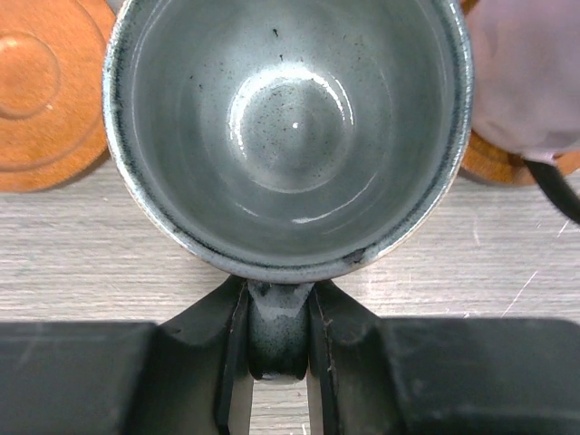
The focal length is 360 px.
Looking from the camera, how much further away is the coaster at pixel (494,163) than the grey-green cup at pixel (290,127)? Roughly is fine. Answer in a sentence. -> That's about 6 cm.
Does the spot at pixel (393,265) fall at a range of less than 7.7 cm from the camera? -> no
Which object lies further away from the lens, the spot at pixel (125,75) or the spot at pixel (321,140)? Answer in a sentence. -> My answer is the spot at pixel (321,140).
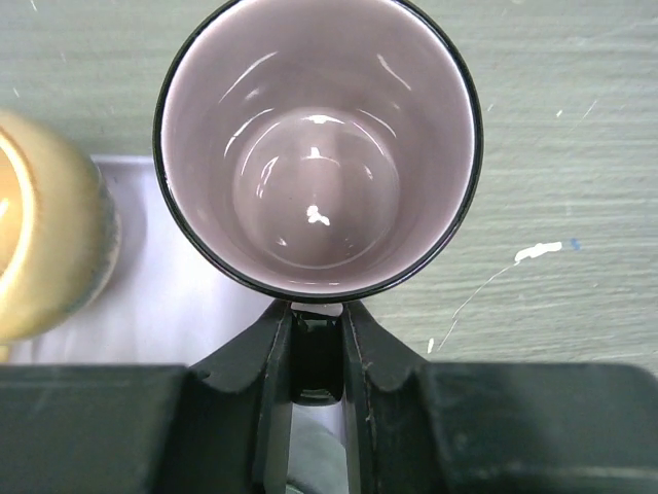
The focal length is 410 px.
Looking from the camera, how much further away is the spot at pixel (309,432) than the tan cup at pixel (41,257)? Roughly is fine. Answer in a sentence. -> That's about 3 cm.
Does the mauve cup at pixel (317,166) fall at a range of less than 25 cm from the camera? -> yes
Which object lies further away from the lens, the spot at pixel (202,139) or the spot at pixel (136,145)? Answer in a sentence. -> My answer is the spot at pixel (136,145).
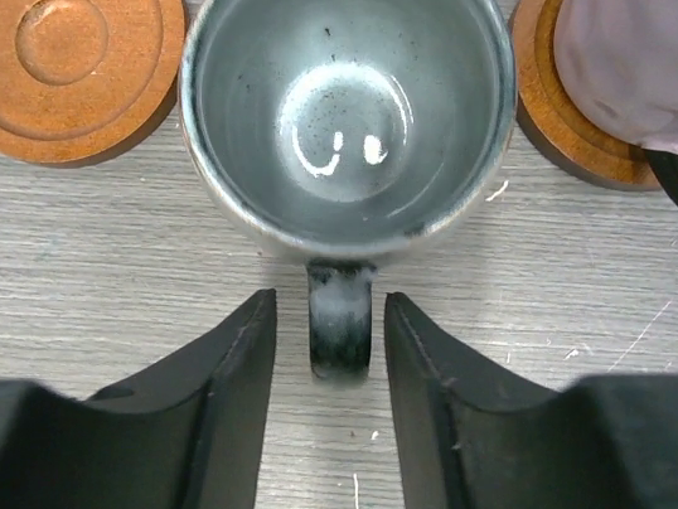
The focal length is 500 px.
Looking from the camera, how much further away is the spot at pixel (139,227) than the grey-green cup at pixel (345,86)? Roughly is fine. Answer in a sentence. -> That's about 6 cm.
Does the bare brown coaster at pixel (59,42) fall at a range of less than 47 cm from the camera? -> yes
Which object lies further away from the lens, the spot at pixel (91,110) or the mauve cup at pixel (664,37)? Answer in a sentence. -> My answer is the spot at pixel (91,110).
